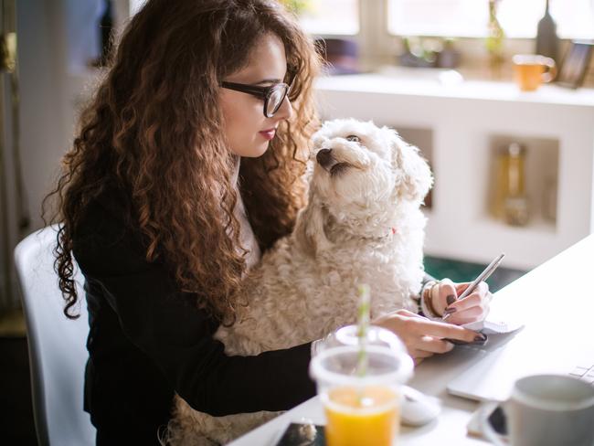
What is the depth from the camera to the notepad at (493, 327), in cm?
118.9
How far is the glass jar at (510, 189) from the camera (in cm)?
292.0
